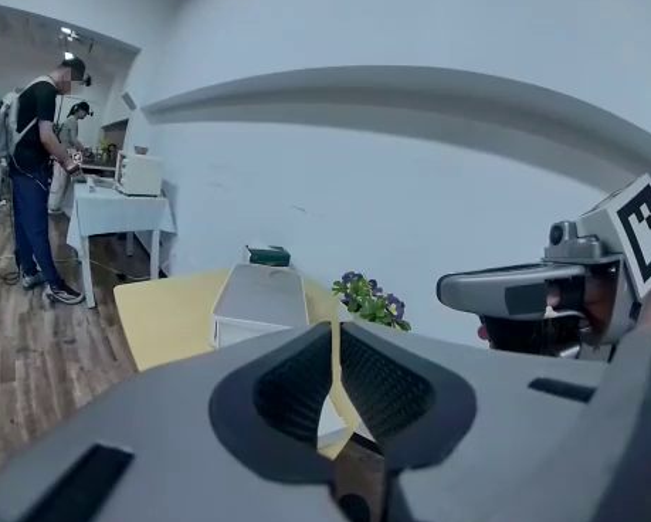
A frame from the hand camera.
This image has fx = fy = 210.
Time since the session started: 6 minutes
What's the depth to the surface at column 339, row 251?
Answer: approximately 76.6 cm
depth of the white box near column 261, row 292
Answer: approximately 50.6 cm
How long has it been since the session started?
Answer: 6 minutes
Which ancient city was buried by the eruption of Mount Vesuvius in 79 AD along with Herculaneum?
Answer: Pompeii was buried by that eruption.
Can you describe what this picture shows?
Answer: A wide-angle view from a gripper shows a yellow table with a pale box and purple flowers on it, while two people wearing headgear stand near a cloth-covered table in the background.
